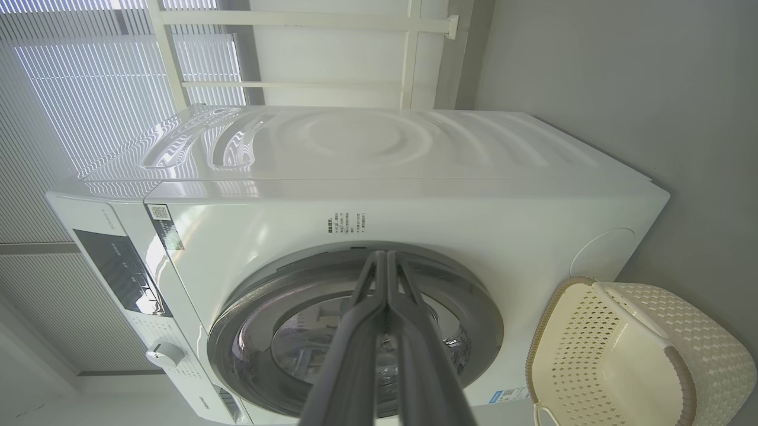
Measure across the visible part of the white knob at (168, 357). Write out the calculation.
True size ≈ 5.1 cm
Edge pixels: (150, 346), (178, 363)
Apparent size = √((178 − 150)² + (363 − 346)²) = 33 px
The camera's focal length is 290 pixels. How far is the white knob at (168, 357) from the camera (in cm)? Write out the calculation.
Distance from the camera = focal length × true size ÷ apparent size = 290 × 5.1 ÷ 33 = 44.8 cm
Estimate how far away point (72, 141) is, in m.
1.10
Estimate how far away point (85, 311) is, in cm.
151.5
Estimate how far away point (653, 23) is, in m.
0.41
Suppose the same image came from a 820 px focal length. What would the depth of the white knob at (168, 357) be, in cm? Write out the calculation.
Distance from the camera = focal length × true size ÷ apparent size = 820 × 5.1 ÷ 33 = 126.7 cm
